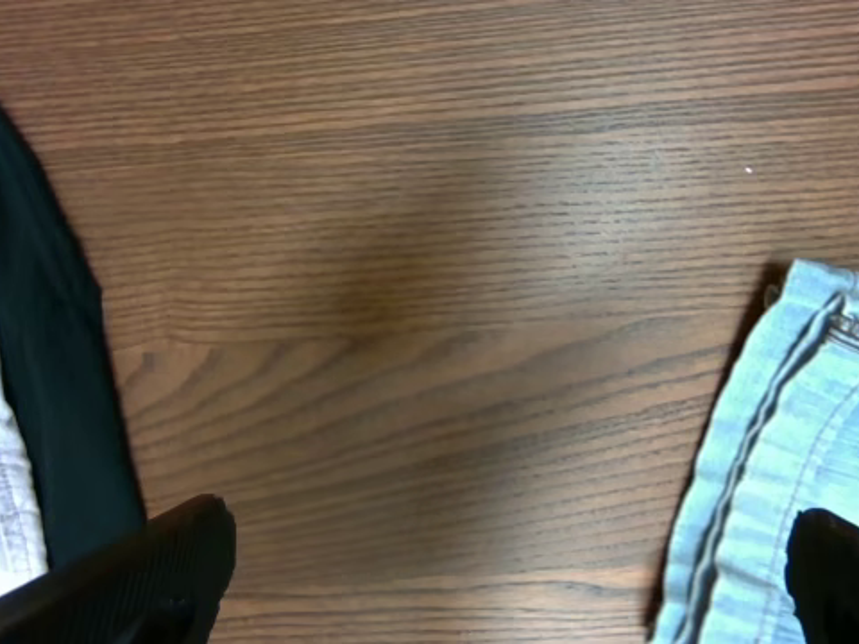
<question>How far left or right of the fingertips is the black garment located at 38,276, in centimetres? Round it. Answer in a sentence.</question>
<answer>Centering the tool tip on the black garment located at 38,276 calls for a sideways translation of 21 cm to the left.</answer>
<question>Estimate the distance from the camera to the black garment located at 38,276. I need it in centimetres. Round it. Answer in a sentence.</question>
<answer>The estimated depth of the black garment located at 38,276 from the camera is 25 cm.</answer>
